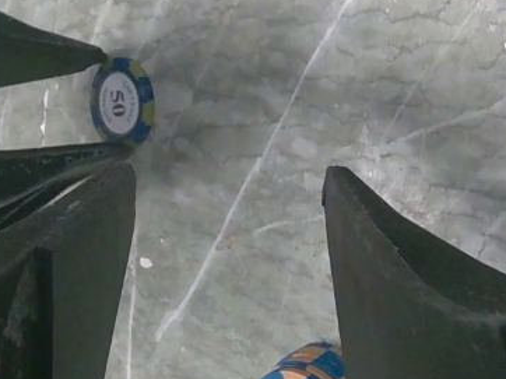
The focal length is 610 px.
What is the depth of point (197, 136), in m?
0.23
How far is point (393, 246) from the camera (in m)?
0.09
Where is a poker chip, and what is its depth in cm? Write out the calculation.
Location: (122, 86)
Edge pixels: (122, 58), (122, 141)
Span in the image = 141 - 58 = 83 px
Physical span: about 3.6 cm
Depth = focal length * physical span / span in the image = 610 * 3.6 / 83 = 26.5 cm
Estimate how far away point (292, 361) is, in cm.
19.4
